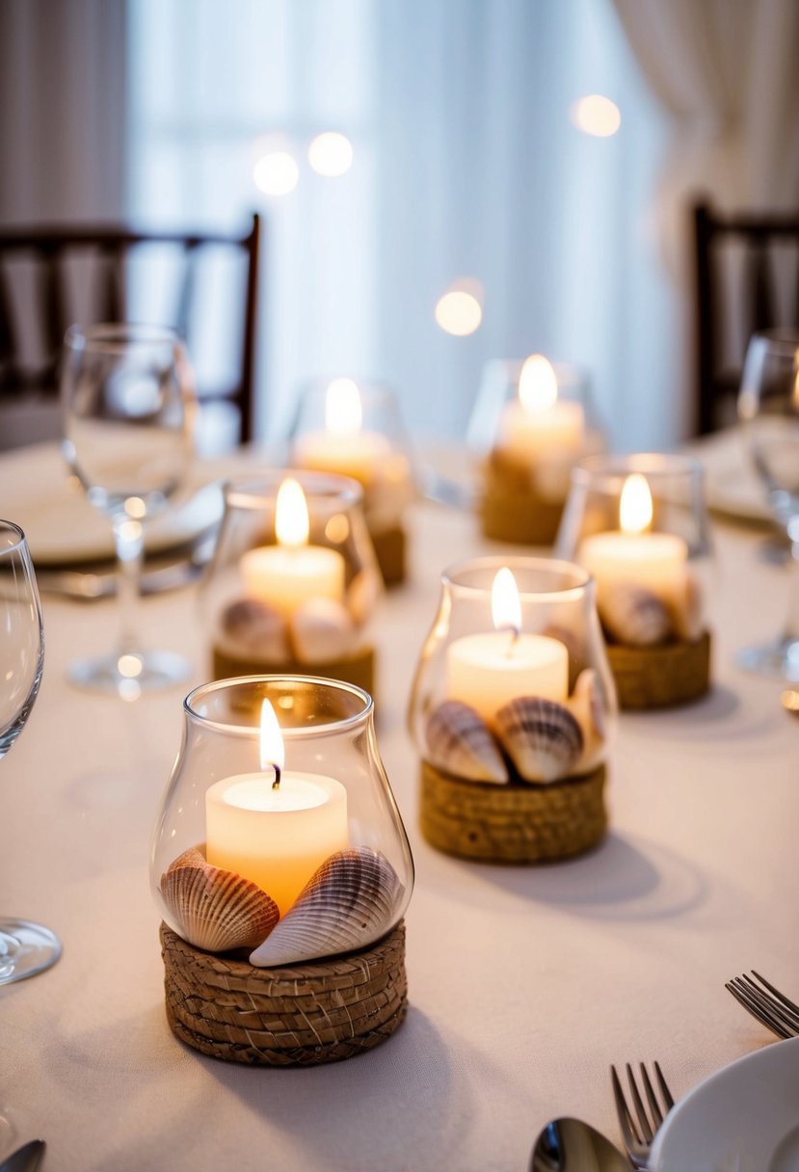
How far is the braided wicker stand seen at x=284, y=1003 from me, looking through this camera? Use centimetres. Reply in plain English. Somewhere near 67.4 cm.
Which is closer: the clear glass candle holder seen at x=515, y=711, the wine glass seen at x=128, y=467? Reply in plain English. The clear glass candle holder is nearer the lens.
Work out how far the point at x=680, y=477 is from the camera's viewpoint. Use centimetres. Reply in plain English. Somewhere near 105.8 cm.
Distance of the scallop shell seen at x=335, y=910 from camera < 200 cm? yes
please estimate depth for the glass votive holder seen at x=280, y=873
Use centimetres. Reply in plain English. I'd say 69.1 cm.
